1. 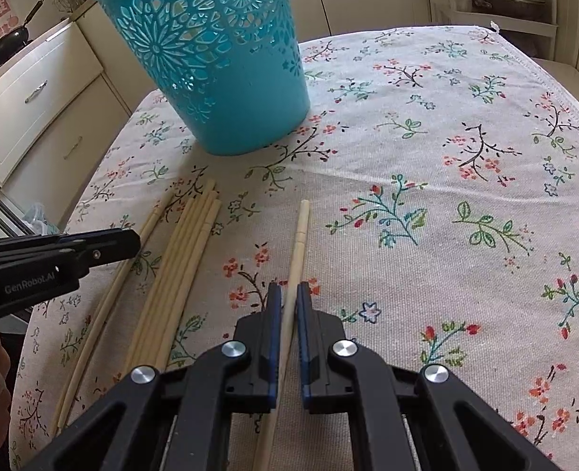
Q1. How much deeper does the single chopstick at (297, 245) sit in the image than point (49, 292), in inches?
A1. Estimated 2.2 in.

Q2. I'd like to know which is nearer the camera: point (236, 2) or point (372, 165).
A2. Closer: point (236, 2)

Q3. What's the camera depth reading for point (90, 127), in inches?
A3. Depth: 43.1 in.

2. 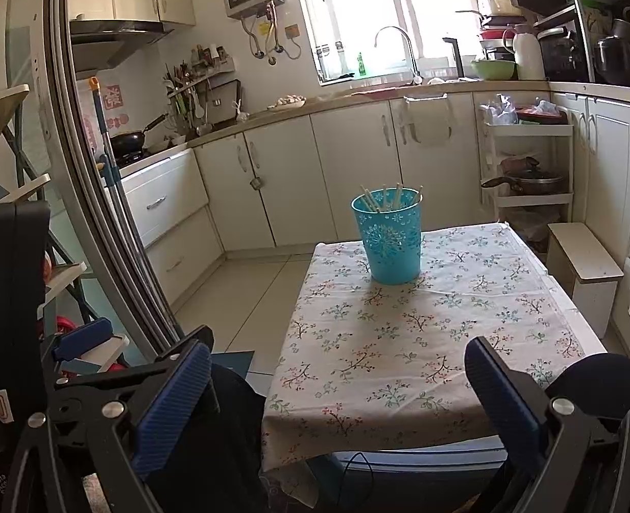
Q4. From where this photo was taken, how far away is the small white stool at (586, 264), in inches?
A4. Maybe 27.2 in.

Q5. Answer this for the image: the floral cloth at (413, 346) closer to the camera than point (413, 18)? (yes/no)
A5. yes

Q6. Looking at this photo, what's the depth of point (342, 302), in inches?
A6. I'd estimate 23.2 in.

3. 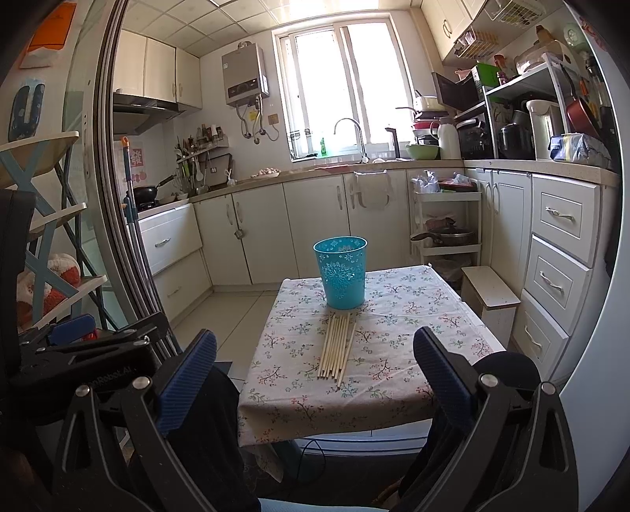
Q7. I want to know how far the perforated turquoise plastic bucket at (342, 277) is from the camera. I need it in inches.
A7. 22.6 in.

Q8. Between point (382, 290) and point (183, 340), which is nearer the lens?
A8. Point (382, 290) is closest.

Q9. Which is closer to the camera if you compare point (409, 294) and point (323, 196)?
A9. Point (409, 294) is closer to the camera.

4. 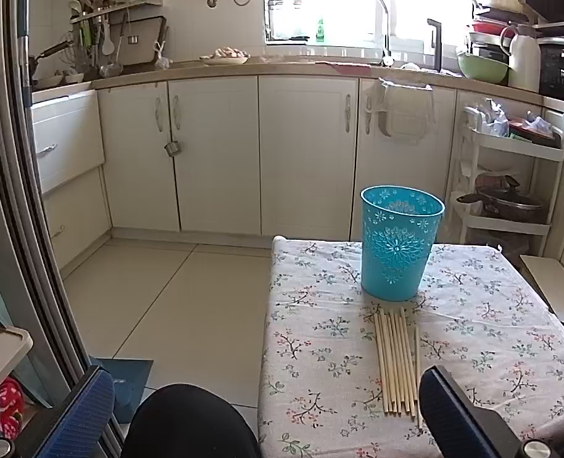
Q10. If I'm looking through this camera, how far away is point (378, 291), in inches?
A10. Maybe 23.7 in.

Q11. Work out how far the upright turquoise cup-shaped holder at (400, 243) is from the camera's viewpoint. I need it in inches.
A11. It's 21.6 in away.

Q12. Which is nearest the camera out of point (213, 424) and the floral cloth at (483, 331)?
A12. Point (213, 424) is in front.

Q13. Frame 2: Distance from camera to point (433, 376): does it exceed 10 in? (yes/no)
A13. yes

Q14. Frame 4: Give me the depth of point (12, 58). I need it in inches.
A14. Maybe 14.6 in.

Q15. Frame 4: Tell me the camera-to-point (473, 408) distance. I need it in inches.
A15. About 3.2 in from the camera.

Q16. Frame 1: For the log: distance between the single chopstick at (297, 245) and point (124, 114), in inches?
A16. Around 62.8 in, point to point.

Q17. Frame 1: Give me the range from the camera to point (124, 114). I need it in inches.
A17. Maybe 51.0 in.

